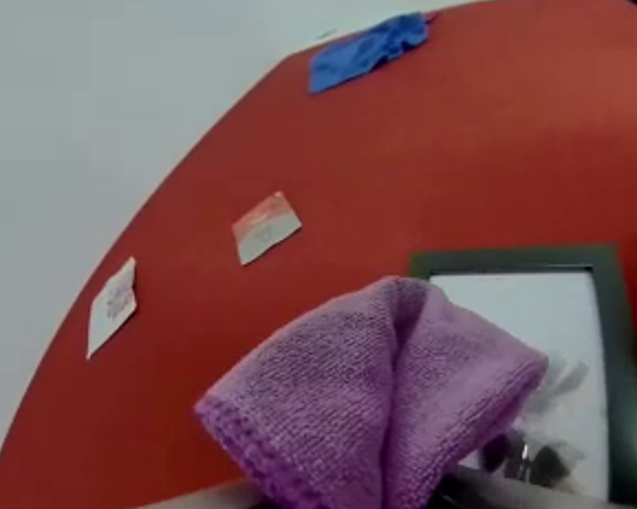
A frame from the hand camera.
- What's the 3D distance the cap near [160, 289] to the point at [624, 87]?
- Not in frame
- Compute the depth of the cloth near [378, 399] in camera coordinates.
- 8.4 cm
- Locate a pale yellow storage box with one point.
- No pale yellow storage box in view
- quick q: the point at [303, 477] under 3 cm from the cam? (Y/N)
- N
